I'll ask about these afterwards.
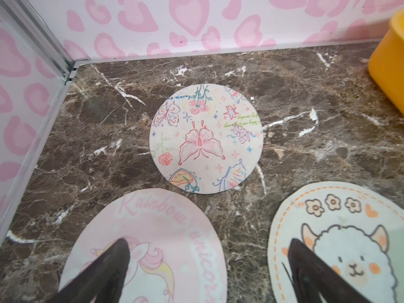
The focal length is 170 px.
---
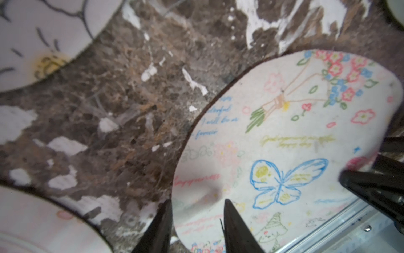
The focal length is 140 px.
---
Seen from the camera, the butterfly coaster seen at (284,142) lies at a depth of 10cm.
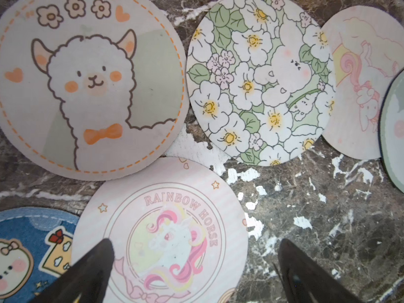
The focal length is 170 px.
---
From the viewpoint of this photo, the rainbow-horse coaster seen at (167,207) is 18cm away.
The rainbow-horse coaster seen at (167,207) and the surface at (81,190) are 8cm apart.
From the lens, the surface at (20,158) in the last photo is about 15cm away.
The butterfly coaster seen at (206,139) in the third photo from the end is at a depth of 25cm.
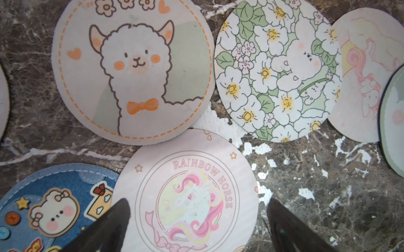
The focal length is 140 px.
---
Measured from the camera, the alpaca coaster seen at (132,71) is 16cm away.
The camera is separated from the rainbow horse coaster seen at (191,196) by 17cm.
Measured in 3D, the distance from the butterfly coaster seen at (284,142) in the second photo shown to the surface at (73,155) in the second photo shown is 12cm.
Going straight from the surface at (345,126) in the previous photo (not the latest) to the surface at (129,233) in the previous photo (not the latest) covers 28cm.
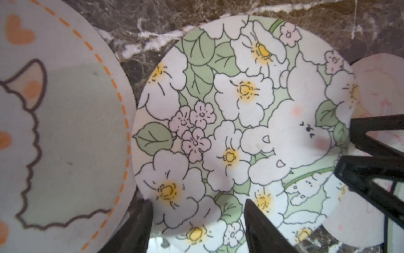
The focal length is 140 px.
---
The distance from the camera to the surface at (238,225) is 11cm.
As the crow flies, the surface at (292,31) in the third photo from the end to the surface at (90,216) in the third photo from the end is 29cm.
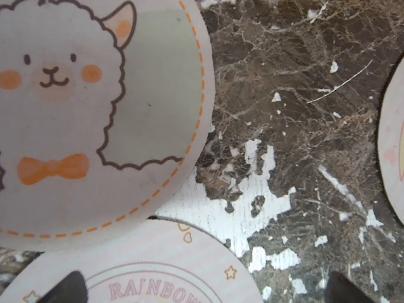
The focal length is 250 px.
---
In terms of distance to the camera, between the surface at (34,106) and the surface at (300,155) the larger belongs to the surface at (300,155).
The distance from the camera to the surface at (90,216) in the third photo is 16cm.
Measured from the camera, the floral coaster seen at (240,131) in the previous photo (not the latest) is 11cm away.
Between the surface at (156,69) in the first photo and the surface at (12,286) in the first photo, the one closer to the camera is the surface at (12,286) in the first photo.
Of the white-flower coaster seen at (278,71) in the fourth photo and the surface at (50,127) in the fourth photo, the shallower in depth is the surface at (50,127) in the fourth photo.
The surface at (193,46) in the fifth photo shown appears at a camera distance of 9cm.
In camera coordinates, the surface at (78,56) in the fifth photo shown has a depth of 8cm.
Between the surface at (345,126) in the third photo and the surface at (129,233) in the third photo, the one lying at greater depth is the surface at (345,126) in the third photo.
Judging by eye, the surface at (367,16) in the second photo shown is 8cm from the camera.
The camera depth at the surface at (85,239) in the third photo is 16cm.
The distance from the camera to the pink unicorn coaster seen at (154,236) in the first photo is 20cm.
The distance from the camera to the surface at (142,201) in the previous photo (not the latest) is 10cm.
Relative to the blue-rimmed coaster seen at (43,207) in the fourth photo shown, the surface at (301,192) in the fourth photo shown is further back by 4cm.
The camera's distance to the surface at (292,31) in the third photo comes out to 20cm.
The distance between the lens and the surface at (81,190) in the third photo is 16cm.
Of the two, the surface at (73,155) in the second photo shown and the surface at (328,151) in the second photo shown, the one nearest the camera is the surface at (73,155) in the second photo shown.
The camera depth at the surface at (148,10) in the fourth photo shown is 16cm.
